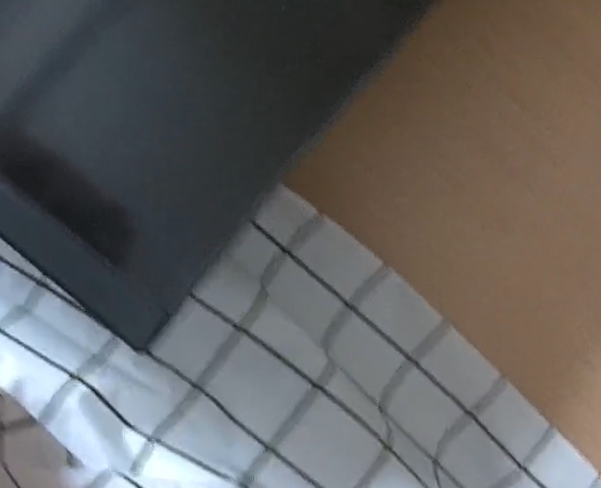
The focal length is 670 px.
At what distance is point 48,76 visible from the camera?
228 millimetres

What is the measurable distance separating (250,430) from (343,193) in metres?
0.139

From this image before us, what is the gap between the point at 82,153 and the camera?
0.228 m

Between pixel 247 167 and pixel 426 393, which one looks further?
pixel 426 393

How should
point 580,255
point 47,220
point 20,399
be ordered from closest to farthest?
point 47,220 < point 20,399 < point 580,255

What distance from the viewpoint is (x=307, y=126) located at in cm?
22.9

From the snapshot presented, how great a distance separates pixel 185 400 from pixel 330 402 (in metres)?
0.071

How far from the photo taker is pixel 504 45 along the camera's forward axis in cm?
36.1

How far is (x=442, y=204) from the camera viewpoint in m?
0.369

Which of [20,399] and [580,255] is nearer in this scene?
[20,399]

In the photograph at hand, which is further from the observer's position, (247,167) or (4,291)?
(4,291)

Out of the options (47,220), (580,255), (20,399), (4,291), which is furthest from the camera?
(580,255)

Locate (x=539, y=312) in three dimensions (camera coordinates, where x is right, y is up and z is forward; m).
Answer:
(0.139, -0.035, 0.369)

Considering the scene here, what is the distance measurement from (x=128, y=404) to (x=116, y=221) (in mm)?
107

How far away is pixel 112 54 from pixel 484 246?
23.1 cm

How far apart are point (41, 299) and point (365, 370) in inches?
7.11

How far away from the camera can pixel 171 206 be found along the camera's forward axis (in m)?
0.227

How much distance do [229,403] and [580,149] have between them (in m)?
0.245

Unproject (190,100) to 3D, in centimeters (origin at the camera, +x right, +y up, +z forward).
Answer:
(-3.7, 5.1, 22.8)

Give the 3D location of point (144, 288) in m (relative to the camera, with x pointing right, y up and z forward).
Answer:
(-0.054, -0.015, 0.226)

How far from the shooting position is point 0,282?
311 millimetres

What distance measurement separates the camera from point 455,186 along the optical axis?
36.8 cm

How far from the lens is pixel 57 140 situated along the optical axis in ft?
0.748
